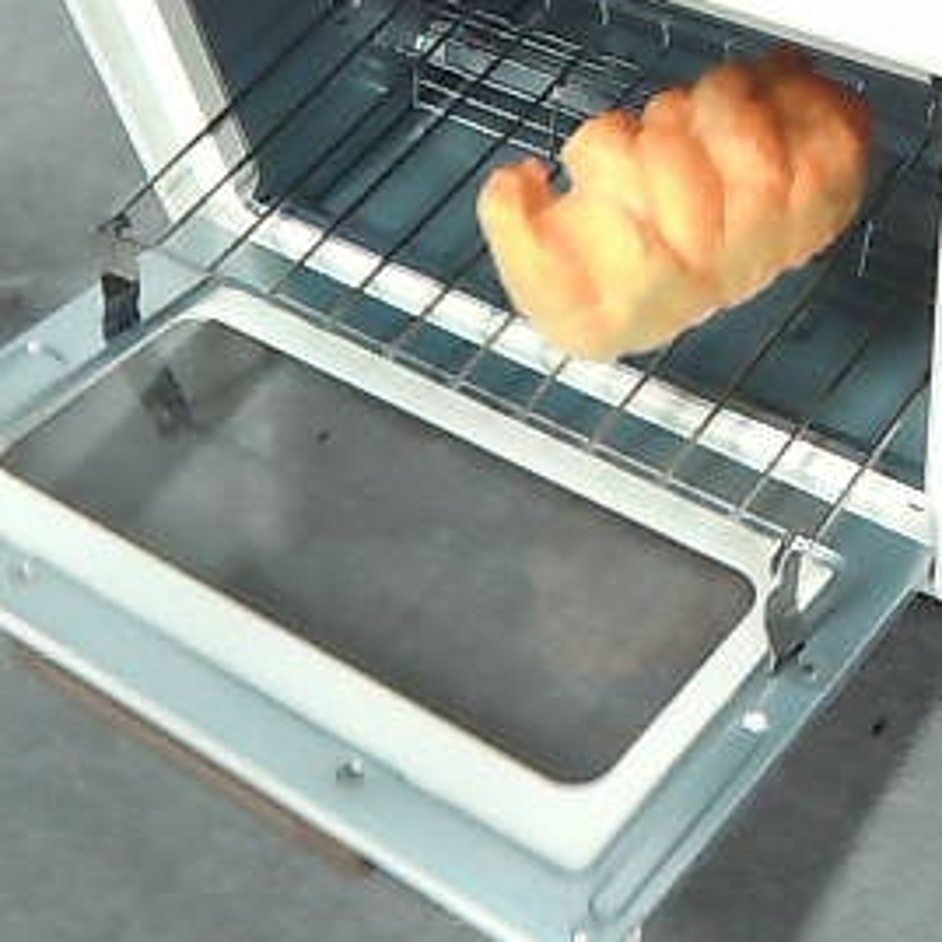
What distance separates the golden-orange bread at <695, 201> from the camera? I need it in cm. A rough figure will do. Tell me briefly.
The camera sees the golden-orange bread at <695, 201> at a depth of 37 cm.
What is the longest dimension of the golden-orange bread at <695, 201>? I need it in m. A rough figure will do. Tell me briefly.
At its longest, the golden-orange bread at <695, 201> measures roughly 0.10 m.
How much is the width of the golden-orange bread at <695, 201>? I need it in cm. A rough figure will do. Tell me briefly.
The golden-orange bread at <695, 201> has a width of 5 cm.
